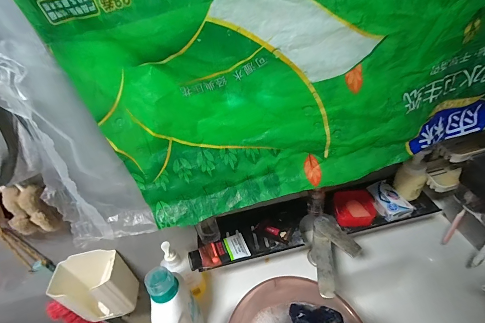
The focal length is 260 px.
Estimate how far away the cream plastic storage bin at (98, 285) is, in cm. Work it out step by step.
Opposite edges: (47, 287), (139, 286)
Real size ≈ 22.7 cm
Size in the image = √((139 - 47)² + (287 - 286)²) = 92 px
Depth = focal length × real size / size in the image = 260 × 22.7 / 92 = 64.2 cm
